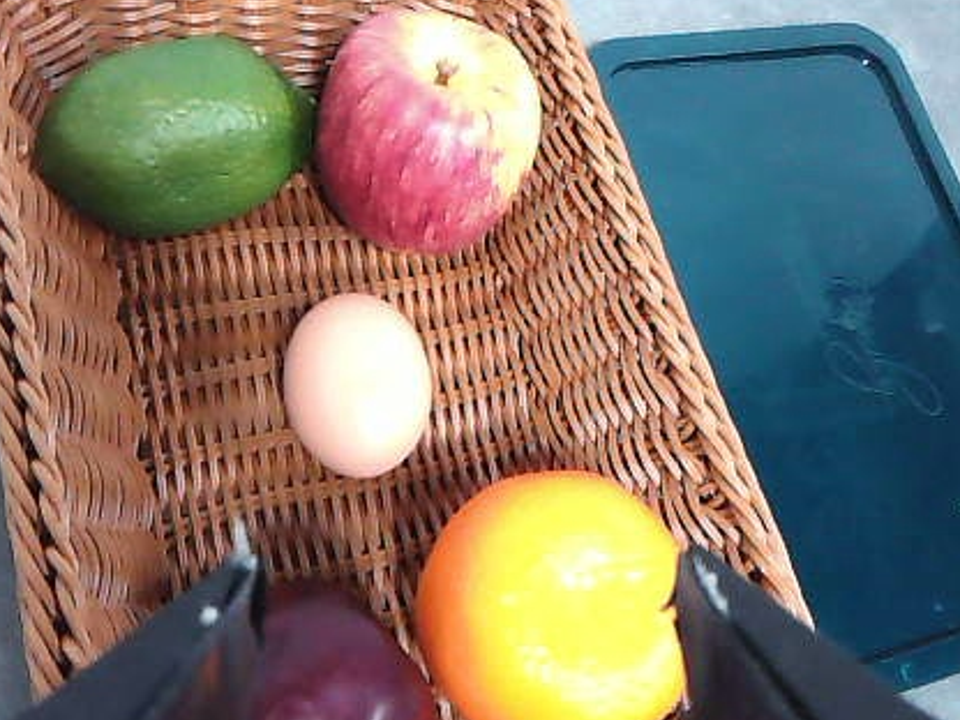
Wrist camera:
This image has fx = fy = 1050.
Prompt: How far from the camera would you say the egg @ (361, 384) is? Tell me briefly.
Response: Roughly 11.9 inches from the viewpoint.

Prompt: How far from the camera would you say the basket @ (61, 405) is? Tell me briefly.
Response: Roughly 10.7 inches from the viewpoint.

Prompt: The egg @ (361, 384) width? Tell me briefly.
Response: The egg @ (361, 384): about 1.7 inches.

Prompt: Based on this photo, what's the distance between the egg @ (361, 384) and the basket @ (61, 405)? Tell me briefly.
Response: About 3.2 inches.

